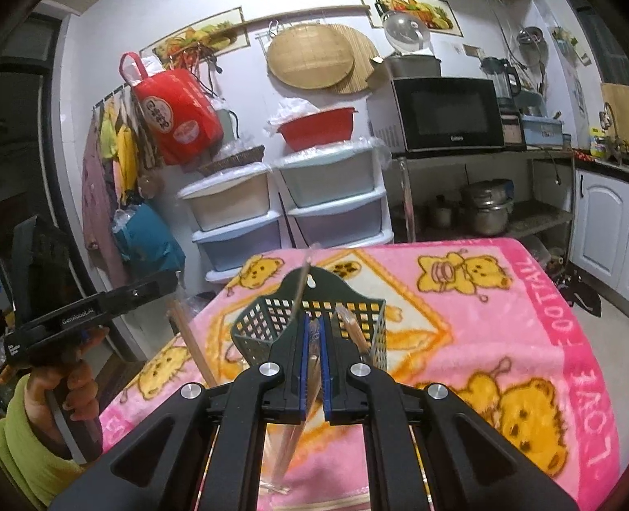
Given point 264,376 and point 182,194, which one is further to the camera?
point 182,194

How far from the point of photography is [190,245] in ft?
3.767

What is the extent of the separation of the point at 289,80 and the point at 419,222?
0.856m

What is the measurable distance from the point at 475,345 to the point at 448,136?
2.249 ft

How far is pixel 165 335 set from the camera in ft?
4.268

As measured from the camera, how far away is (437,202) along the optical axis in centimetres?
105.6

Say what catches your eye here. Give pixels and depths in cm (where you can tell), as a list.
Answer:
- microwave [450, 113]: 64.3 cm
- pink bear-print blanket [499, 337]: 28.5 cm
- utensil basket [311, 317]
- red basin [315, 127]: 73.0 cm

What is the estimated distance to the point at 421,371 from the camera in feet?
0.937

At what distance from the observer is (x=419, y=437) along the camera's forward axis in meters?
0.060

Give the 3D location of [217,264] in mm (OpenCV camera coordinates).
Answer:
(-368, 33, 899)

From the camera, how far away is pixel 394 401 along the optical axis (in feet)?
0.207

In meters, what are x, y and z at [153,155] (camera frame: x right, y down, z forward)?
(-0.771, -0.484, 0.955)

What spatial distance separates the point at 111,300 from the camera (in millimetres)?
131

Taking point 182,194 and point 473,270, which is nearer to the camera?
point 473,270

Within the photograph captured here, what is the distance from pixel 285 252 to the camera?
2.589 ft

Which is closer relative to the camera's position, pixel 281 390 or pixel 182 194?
pixel 281 390

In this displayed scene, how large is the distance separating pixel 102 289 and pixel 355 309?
1.528 metres

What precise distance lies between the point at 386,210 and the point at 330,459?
79.1 centimetres
